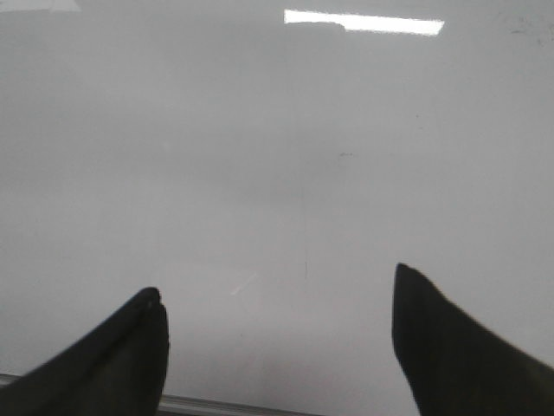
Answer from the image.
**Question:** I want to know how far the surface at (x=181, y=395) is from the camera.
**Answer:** about 15.9 inches

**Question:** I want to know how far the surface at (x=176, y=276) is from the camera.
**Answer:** about 14.0 inches

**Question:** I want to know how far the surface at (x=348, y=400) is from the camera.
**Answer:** about 15.3 inches

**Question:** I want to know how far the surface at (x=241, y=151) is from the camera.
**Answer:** about 12.3 inches

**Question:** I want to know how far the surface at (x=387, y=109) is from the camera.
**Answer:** about 11.5 inches

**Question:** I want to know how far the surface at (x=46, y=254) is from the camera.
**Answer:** about 14.1 inches

